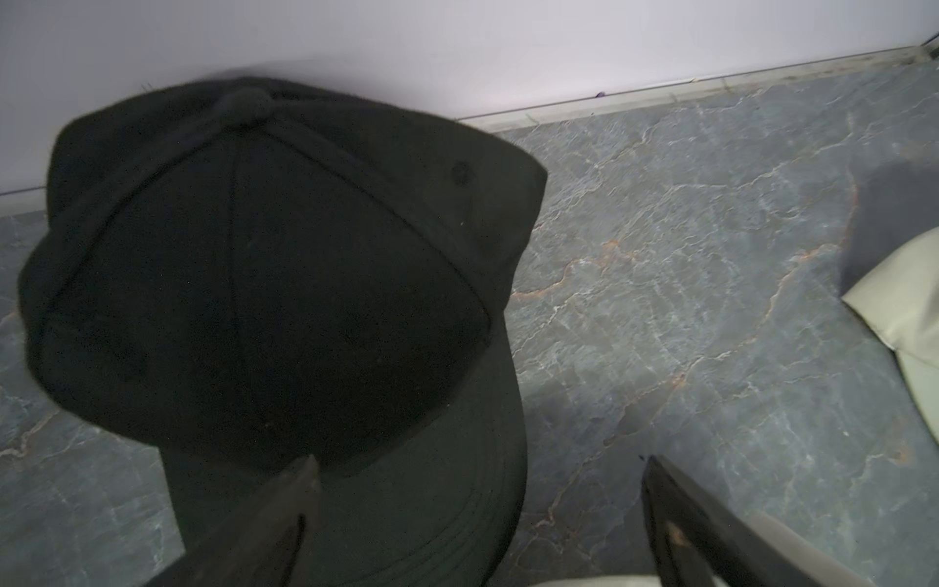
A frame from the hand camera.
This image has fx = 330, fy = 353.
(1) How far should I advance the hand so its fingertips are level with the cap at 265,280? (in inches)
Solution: about 0.9 inches
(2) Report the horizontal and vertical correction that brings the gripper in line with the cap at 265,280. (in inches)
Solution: 2.3 inches left / 1.9 inches up
